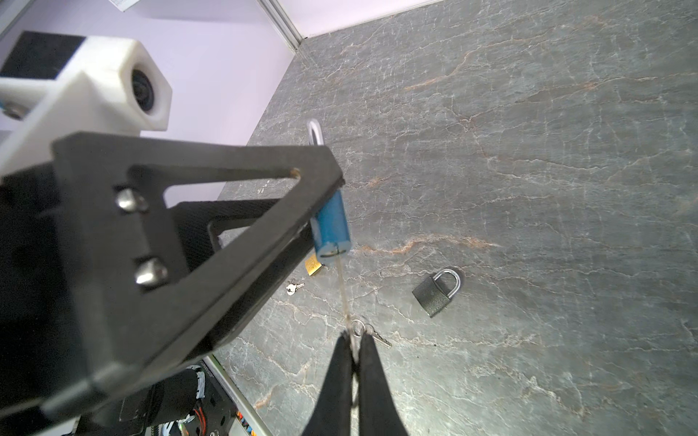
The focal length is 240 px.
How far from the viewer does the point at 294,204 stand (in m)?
0.084

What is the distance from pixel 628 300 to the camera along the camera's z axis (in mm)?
200

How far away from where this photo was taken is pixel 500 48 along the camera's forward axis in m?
0.354

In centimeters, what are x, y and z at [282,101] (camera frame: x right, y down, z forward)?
(-17.9, -25.7, 61.9)

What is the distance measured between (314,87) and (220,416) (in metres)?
0.594

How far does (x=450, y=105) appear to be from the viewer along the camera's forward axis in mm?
360

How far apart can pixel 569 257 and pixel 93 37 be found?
0.357 metres

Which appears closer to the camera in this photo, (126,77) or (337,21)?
(126,77)

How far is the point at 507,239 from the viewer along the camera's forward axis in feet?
0.849

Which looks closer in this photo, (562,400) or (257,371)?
(562,400)

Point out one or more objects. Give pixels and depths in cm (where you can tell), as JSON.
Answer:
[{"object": "gold padlock", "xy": [313, 266]}, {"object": "blue padlock", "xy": [332, 222], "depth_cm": 9.4}, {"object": "black padlock", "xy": [436, 293], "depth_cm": 26.3}, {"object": "small key", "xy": [293, 287]}, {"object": "ringed key", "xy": [368, 328]}, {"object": "thin silver key", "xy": [344, 294]}]

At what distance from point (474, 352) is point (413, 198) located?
6.96 inches

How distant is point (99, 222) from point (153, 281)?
0.020 m

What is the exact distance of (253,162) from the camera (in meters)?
0.086

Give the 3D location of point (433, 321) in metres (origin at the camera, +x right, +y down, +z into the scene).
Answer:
(0.087, 0.114, 0.266)

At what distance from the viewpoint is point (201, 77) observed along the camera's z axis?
0.570m

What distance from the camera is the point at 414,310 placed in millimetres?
279

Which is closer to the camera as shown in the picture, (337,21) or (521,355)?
(521,355)
